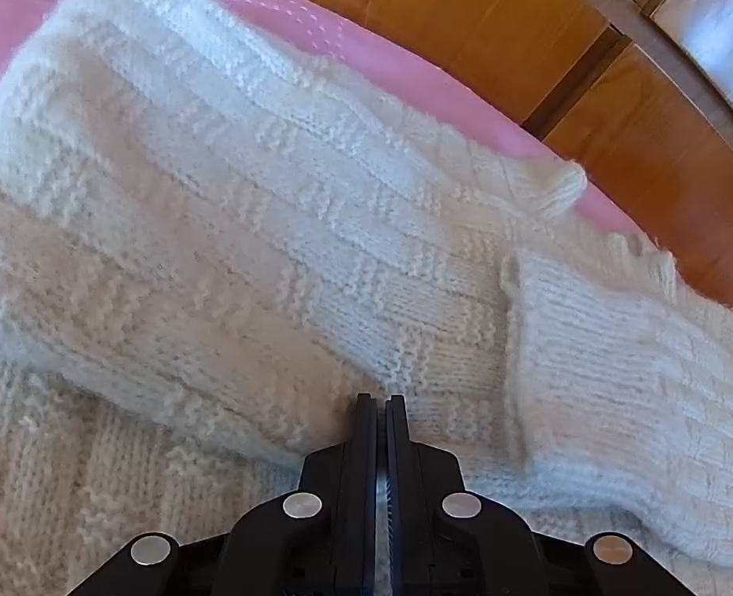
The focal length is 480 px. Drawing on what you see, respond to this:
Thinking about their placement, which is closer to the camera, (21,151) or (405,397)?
(21,151)

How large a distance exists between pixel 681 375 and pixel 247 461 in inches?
7.20

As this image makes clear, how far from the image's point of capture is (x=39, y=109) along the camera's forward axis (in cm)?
8.9

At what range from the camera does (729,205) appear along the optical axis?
0.349 meters

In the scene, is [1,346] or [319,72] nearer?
[1,346]

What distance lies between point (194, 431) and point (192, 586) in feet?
0.116

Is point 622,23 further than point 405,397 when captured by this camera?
Yes

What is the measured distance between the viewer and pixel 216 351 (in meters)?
0.098

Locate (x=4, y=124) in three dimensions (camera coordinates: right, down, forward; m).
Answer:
(-0.084, -0.039, 0.083)

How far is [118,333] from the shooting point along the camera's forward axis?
0.086 metres

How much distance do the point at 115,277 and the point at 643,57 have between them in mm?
365

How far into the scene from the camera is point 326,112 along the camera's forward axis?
0.522 ft

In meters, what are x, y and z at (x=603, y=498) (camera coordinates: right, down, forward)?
(0.078, 0.067, 0.137)

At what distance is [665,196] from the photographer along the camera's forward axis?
359 mm

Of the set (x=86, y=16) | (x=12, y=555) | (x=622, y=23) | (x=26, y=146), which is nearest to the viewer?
(x=12, y=555)

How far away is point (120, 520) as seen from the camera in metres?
0.079

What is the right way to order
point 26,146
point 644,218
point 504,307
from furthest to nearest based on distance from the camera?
1. point 644,218
2. point 504,307
3. point 26,146

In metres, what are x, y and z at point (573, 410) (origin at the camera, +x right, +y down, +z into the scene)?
(0.066, 0.036, 0.142)

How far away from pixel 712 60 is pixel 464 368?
334 millimetres

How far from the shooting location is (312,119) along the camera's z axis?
155 millimetres

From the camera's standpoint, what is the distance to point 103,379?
83 mm

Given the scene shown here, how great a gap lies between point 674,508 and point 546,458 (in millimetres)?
75

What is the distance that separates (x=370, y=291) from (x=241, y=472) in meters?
0.064
